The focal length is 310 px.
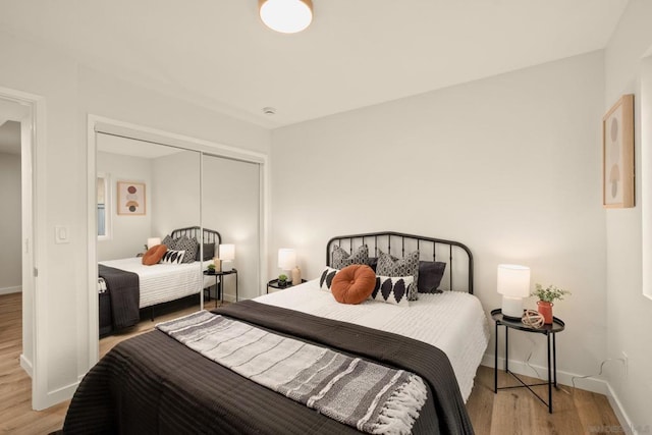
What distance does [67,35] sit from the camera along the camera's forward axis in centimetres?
202

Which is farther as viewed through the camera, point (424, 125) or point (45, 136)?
point (424, 125)

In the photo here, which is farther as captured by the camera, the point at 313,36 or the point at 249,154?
the point at 249,154

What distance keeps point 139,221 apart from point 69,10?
1.67 m

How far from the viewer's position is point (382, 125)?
322 centimetres

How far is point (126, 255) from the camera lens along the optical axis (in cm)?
277

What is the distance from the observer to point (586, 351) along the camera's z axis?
2.31 metres

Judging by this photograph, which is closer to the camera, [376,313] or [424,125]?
[376,313]

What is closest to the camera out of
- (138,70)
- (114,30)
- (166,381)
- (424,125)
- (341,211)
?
(166,381)

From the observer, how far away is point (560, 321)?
219cm

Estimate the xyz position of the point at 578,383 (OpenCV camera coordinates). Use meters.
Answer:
(1.90, 1.25, 2.32)

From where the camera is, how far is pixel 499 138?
2.61 meters

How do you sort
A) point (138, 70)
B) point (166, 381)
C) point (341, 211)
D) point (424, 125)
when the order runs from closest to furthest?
point (166, 381)
point (138, 70)
point (424, 125)
point (341, 211)

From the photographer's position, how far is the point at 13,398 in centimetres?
222

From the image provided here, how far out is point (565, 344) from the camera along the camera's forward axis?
7.79 feet

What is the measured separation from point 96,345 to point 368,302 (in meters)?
2.18

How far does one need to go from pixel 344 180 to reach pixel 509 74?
70.1 inches

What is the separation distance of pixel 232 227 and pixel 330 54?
7.30ft

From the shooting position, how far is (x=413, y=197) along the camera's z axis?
9.95ft

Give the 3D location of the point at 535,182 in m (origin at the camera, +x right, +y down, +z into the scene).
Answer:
(1.67, -0.28, 2.46)

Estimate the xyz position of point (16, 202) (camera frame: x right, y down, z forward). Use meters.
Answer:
(-4.78, -0.24, 4.77)

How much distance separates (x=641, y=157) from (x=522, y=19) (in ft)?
3.40

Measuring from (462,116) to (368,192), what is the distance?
1.13m
